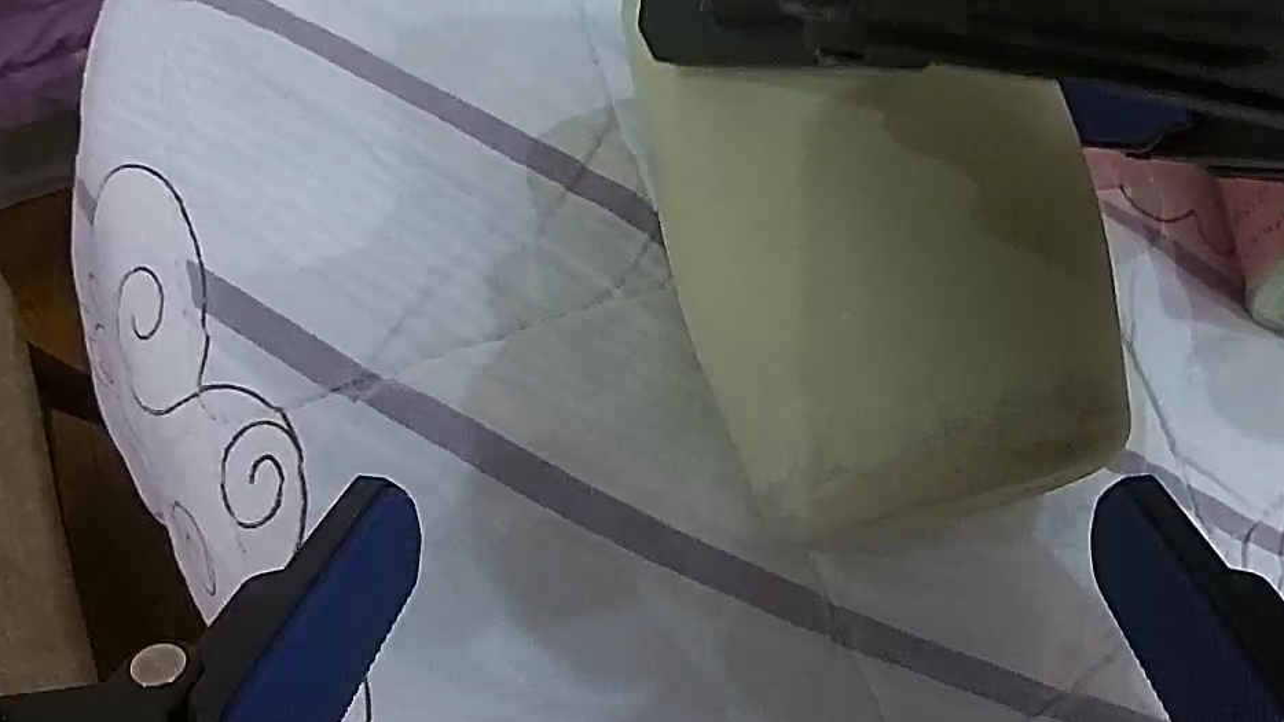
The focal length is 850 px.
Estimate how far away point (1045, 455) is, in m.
0.117
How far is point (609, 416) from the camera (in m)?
0.149
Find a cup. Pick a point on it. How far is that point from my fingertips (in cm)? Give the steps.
Where the fingertips would meet: pixel (748, 467), depth ≈ 13.1 cm
Cup: pixel (880, 290), depth ≈ 11.9 cm
Ahead = object depth - fingertip depth = 11.9 - 13.1 = -1.2 cm
Right of the fingertips ≈ 1.9 cm
Down from the fingertips ≈ -2.8 cm
Total distance = sqrt(ahead^2 + right^2 + down^2) = sqrt((-1.2)^2 + 1.9^2 + (-2.8)^2) = 3.6 cm
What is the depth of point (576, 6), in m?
0.192
